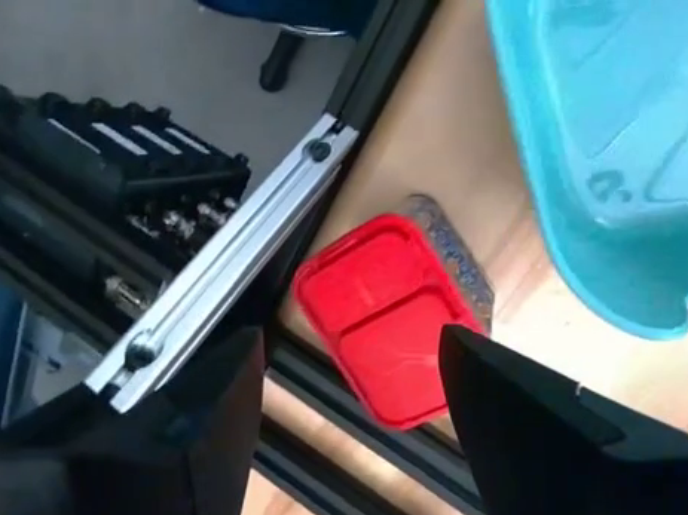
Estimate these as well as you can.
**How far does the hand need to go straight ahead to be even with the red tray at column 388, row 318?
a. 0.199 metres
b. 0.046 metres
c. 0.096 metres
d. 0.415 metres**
b. 0.046 metres

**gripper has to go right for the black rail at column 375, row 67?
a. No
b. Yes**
b. Yes

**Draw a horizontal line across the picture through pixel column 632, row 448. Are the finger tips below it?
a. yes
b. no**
b. no

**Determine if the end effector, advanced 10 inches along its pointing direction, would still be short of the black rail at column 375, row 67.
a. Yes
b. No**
b. No

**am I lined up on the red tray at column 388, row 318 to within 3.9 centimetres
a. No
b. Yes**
b. Yes

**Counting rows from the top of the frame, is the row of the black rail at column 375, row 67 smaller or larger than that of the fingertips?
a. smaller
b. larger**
a. smaller

